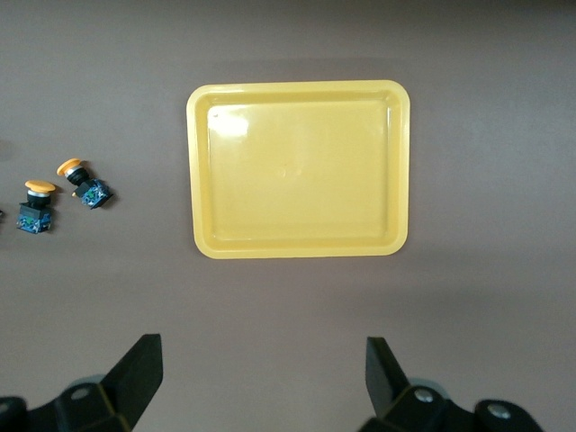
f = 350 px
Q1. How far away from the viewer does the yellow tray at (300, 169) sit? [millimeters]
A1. Around 557 millimeters.

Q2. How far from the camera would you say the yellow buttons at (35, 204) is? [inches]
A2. It's 21.4 inches away.

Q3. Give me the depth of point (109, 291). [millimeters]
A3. Roughly 589 millimeters from the viewpoint.

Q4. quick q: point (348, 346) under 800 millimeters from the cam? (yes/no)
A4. Yes

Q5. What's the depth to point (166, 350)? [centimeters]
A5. Looks like 60.1 centimeters.

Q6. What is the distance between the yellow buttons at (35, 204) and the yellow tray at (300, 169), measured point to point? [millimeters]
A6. Straight line: 421 millimeters.

